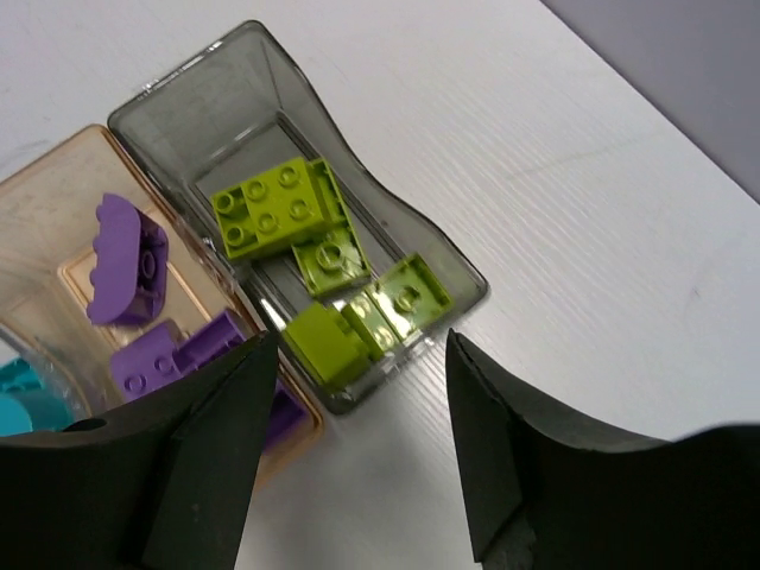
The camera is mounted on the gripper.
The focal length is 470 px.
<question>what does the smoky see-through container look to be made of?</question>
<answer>clear tinted plastic</answer>
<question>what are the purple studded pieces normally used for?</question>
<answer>building toy structures</answer>
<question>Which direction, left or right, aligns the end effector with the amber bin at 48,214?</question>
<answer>left</answer>
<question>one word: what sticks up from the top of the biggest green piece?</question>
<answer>studs</answer>
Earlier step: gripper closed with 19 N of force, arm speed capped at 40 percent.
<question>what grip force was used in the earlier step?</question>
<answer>19 N</answer>
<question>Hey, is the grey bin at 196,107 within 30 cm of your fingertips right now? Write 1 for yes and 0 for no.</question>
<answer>1</answer>
